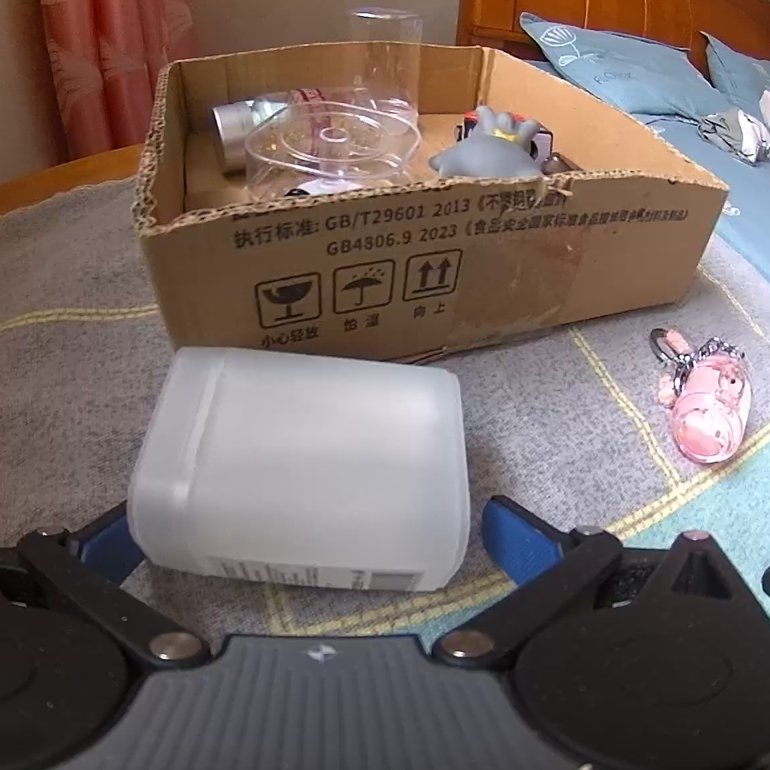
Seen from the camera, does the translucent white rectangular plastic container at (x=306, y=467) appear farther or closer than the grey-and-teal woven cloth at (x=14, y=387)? Closer
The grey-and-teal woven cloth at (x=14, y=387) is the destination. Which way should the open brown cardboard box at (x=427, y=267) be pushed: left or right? Left
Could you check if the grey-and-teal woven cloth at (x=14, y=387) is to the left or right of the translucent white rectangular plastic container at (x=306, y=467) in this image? Left
